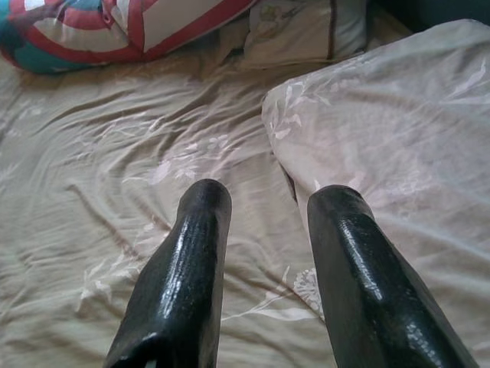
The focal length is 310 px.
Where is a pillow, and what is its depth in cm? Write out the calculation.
Location: (292, 31)
Endpoints: (249, 34), (365, 34)
Span in the image = 365 - 249 = 116 px
Real span ≈ 26.8 cm
Distance from the camera = focal length · real span / span in the image = 310 · 26.8 / 116 = 71.6 cm
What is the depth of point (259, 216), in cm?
49.9
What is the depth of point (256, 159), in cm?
57.6
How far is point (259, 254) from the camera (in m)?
0.451
